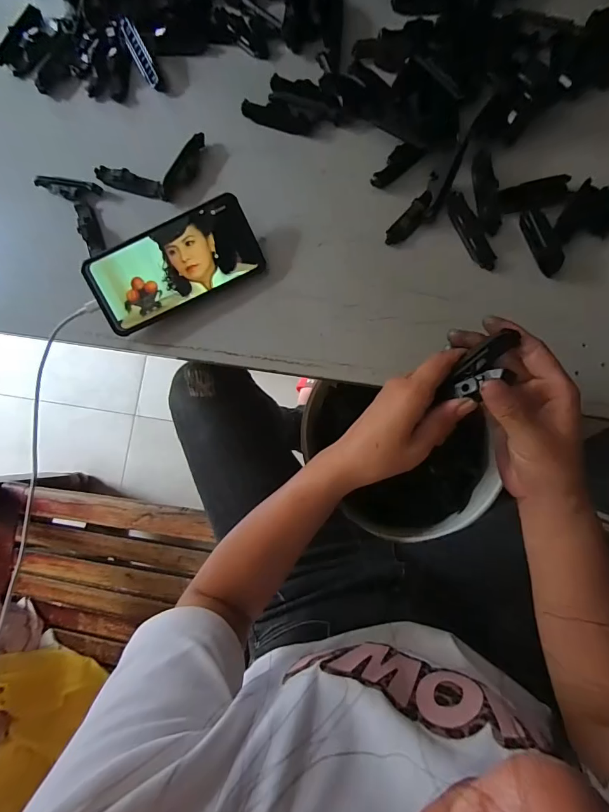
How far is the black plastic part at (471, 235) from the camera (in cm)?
38.1
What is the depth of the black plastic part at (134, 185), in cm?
43.2
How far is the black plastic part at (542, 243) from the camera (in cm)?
36.3
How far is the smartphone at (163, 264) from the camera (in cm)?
39.8
